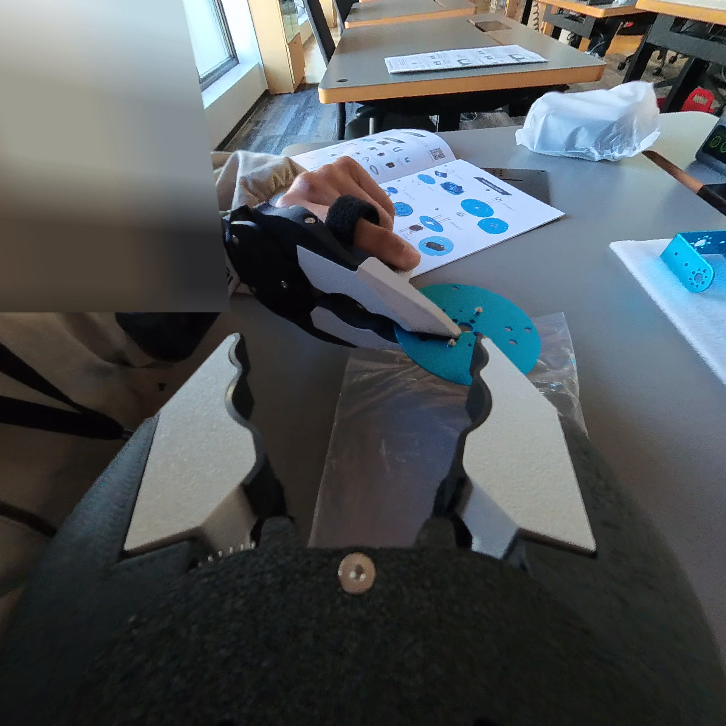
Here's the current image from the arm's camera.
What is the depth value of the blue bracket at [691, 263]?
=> about 27.4 centimeters
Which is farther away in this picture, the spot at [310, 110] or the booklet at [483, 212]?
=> the spot at [310, 110]
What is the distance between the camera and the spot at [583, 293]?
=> about 29.1 centimeters
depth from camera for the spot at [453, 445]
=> about 21.2 centimeters
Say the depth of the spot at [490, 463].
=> about 7.2 centimeters
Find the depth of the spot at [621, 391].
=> about 22.7 centimeters
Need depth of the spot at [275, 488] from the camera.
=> about 20.2 centimeters
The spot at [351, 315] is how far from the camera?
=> about 19.7 centimeters
